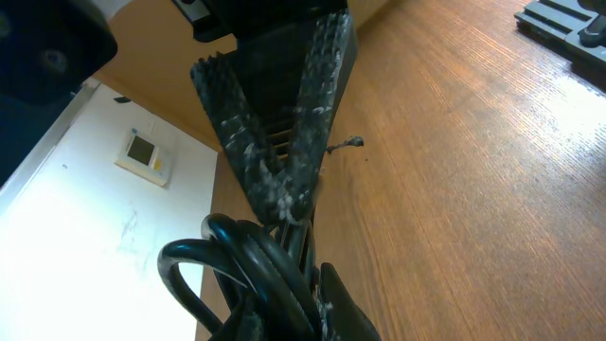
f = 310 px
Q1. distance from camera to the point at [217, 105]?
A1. 11.4 centimetres

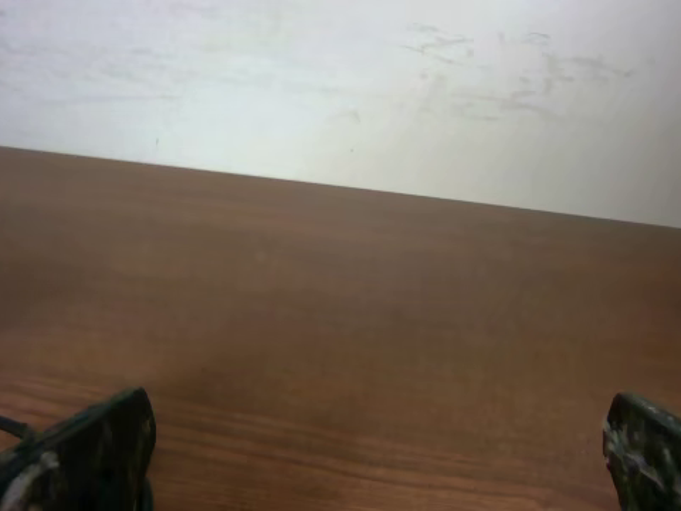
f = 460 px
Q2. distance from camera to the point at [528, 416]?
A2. 30.7 centimetres

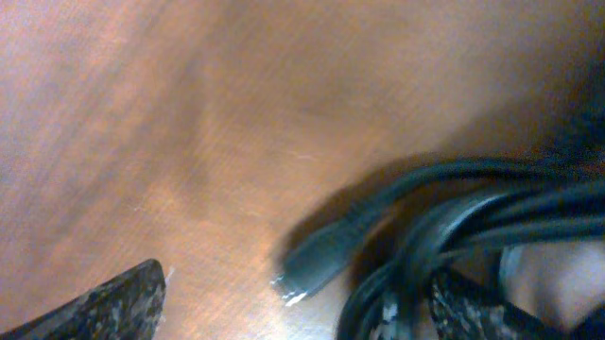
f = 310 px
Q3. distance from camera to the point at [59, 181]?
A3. 13.1 centimetres

